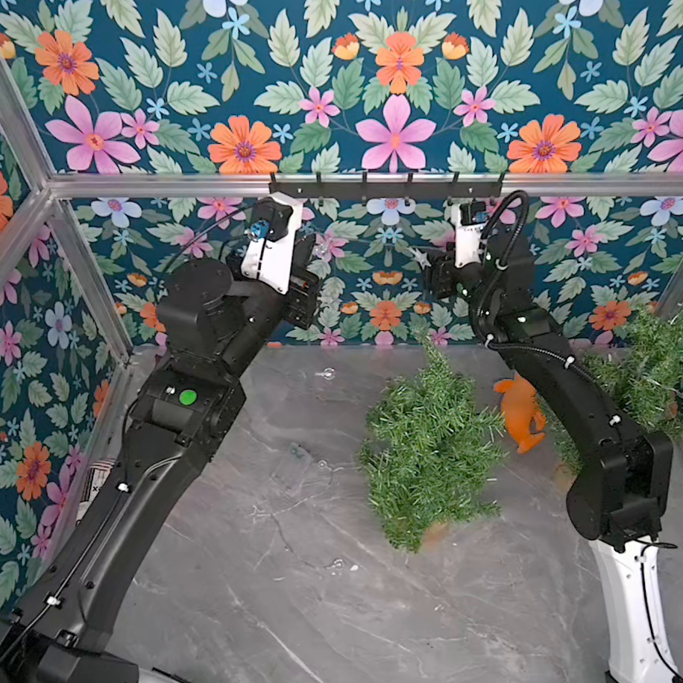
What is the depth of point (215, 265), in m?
0.48
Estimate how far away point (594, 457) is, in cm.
58.8
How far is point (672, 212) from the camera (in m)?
1.01
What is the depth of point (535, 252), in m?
1.08
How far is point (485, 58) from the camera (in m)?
0.81
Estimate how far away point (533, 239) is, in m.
1.06
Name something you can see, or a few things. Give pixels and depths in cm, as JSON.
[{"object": "aluminium frame struts", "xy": [60, 191], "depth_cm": 94.6}]
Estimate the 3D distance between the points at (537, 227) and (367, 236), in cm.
32.5
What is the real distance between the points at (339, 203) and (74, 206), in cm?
48.3
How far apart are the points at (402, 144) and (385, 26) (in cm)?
17.4
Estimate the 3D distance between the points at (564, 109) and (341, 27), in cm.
36.9
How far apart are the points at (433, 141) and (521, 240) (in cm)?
28.3
